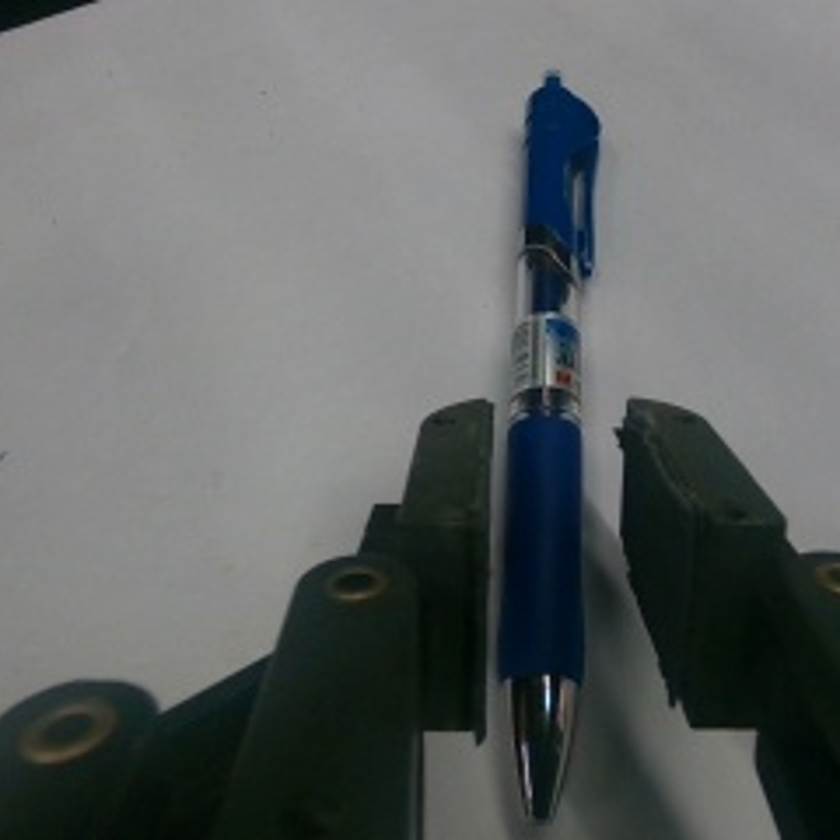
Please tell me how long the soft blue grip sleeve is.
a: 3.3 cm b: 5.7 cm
a
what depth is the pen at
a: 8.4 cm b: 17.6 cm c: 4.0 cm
a
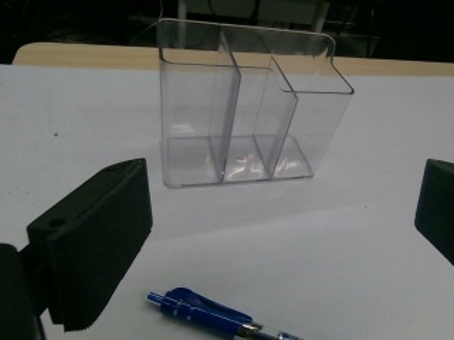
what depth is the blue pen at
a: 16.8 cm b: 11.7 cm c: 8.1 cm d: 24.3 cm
a
